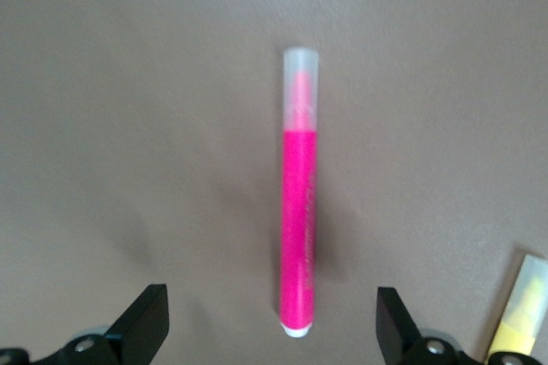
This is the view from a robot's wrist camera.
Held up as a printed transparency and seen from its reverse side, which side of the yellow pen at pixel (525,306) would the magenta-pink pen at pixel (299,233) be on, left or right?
right

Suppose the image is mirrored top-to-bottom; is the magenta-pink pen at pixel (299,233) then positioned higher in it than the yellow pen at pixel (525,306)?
no

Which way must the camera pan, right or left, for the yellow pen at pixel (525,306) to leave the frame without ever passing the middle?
left

